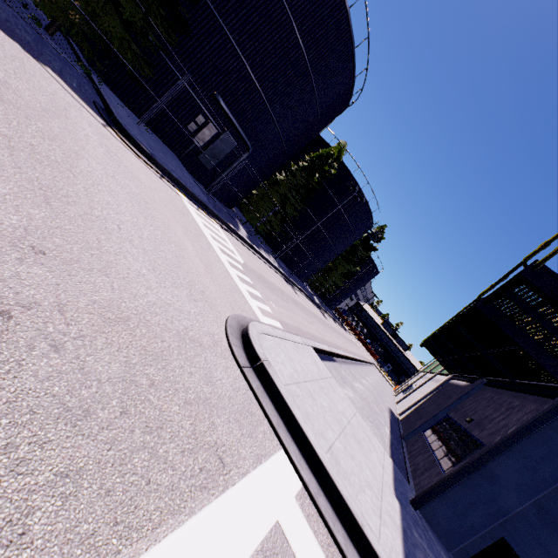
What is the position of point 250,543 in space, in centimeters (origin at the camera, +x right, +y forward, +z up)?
(-25, 249, -236)

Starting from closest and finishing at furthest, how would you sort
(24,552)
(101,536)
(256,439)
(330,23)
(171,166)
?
(24,552) → (101,536) → (256,439) → (171,166) → (330,23)

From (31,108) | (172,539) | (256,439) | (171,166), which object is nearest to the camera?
(172,539)

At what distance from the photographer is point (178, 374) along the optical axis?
326cm

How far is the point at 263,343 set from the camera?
575 cm

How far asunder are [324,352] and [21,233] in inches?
458

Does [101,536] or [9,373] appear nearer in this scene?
[101,536]

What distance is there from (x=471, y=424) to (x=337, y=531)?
30.7ft

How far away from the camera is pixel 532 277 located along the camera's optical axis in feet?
16.9

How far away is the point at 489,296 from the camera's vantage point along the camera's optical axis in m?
7.62

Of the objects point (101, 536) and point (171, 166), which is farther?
point (171, 166)

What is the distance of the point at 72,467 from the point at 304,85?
64.8ft

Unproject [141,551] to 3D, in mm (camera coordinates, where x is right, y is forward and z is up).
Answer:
(-872, 1771, -1730)

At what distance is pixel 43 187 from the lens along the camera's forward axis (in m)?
3.57

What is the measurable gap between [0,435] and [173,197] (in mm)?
8729

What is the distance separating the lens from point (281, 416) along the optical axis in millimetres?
4590

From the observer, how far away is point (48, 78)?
22.7 feet

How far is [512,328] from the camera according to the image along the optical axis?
7461 mm

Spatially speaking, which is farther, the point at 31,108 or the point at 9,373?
the point at 31,108

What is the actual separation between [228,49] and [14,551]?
17.9 meters

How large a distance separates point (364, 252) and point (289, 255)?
19.2 m

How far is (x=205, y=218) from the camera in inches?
456

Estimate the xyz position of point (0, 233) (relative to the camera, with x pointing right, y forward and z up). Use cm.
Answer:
(-254, 254, 42)
